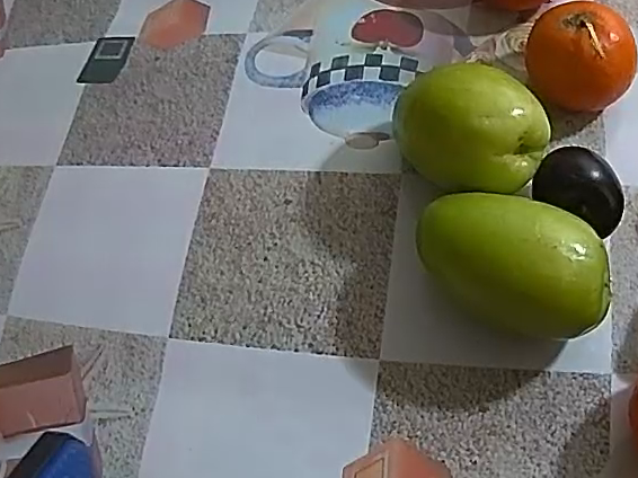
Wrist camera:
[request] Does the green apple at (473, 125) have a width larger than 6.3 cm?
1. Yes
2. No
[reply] 2
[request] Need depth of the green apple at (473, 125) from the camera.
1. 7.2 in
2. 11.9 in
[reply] 1
